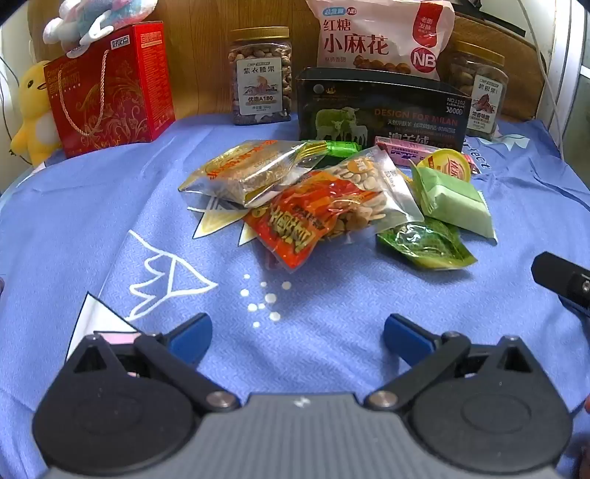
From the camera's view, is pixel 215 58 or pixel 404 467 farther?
pixel 215 58

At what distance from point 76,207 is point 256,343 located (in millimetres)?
251

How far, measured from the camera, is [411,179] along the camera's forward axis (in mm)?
235

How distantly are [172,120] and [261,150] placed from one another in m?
0.293

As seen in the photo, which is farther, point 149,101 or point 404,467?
point 149,101

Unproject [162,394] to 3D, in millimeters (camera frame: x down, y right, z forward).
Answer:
(35, -35, 55)

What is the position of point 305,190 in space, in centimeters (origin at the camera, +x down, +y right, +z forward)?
(-4.2, 0.3, 18.3)

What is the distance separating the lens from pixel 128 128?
0.320m

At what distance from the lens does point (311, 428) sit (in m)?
0.050

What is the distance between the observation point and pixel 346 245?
7.24 inches

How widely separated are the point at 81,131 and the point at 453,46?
61.7cm

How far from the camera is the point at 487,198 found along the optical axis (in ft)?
0.732

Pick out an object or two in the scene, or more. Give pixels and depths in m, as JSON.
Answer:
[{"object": "red gift box", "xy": [110, 88], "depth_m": 0.265}, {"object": "nut jar", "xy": [261, 77], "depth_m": 0.321}, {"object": "blue cloth", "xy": [110, 206], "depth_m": 0.216}, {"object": "orange-red packet", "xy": [295, 225], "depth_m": 0.166}, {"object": "dark green pouch", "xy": [424, 243], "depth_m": 0.172}, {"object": "black box", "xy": [380, 111], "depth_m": 0.257}]

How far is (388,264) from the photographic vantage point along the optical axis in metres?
0.173

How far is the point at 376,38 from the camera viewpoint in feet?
0.962

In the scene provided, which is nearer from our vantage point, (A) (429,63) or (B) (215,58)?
(A) (429,63)

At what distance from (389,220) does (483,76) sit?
1.169ft

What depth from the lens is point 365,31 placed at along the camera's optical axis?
0.290 m
